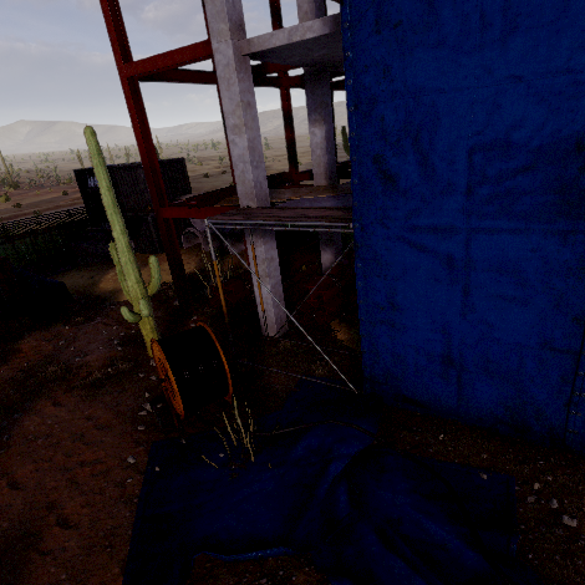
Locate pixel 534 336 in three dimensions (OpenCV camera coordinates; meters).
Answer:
(4.04, 0.75, 6.39)

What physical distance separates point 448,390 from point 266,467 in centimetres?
383

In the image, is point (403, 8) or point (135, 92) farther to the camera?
point (135, 92)

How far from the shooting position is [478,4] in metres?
5.38

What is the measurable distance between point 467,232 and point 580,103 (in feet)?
7.04

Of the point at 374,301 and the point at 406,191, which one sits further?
the point at 374,301

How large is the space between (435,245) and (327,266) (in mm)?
8478

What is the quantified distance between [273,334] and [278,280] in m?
1.70

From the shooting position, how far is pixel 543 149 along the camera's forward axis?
5493 millimetres

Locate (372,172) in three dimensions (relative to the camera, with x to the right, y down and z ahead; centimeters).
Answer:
(141, -206, 699)

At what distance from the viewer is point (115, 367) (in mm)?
11308

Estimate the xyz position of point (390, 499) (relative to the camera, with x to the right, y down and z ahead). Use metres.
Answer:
(1.61, 3.41, 6.26)

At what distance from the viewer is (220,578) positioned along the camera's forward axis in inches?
219

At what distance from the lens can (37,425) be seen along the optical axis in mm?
9563

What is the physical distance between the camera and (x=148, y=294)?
11.8m

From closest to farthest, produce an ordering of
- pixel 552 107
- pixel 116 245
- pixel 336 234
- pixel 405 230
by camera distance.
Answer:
pixel 552 107 → pixel 405 230 → pixel 116 245 → pixel 336 234

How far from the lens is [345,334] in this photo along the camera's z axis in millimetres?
11814

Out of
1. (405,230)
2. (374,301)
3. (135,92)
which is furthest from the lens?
(135,92)

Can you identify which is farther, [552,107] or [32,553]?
[32,553]

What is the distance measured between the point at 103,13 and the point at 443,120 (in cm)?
1056

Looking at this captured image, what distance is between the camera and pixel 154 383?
35.3 feet

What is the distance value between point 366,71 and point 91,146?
707 centimetres

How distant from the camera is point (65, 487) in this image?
25.2ft
